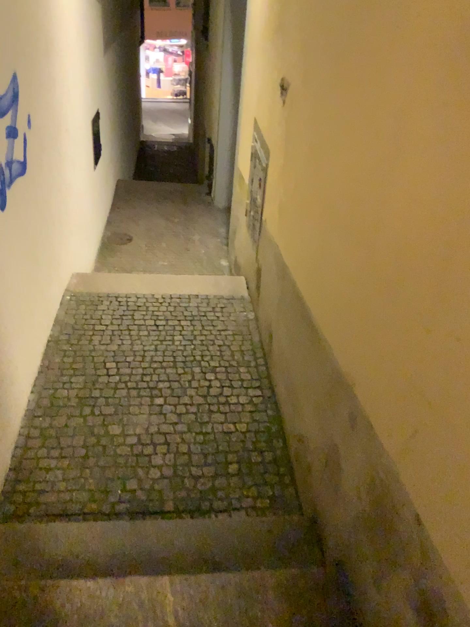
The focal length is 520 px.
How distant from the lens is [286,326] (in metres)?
2.62

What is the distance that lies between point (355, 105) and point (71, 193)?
271 cm

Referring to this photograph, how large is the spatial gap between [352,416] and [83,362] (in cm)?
192

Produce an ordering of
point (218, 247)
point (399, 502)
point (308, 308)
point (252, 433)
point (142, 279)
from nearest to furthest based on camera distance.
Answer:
point (399, 502), point (308, 308), point (252, 433), point (142, 279), point (218, 247)

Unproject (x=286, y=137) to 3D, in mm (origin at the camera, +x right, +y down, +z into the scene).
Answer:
(274, -886, 2699)

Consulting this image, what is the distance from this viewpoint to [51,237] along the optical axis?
3.24 m

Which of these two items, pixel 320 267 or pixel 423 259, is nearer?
pixel 423 259

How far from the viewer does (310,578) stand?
1.70 metres

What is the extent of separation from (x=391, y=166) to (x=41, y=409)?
2151 mm

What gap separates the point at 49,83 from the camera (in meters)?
3.15

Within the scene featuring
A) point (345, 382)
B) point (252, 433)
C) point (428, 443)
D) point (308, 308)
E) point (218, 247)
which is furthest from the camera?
point (218, 247)

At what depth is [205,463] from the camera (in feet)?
8.19

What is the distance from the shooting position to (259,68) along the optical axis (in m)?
3.84

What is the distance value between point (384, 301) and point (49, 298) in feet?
7.53

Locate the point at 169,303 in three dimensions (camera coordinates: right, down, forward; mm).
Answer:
(-480, -22, 3807)

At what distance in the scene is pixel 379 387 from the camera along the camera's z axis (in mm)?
1463

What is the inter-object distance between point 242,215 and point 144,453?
7.75ft

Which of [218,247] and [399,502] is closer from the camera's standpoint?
[399,502]

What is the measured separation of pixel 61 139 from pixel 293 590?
306 centimetres

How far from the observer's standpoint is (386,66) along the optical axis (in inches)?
55.7

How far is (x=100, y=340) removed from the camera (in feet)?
10.9

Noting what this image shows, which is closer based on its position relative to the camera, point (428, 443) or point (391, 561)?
point (428, 443)

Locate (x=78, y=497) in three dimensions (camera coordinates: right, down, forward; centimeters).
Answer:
(-68, 83, 224)
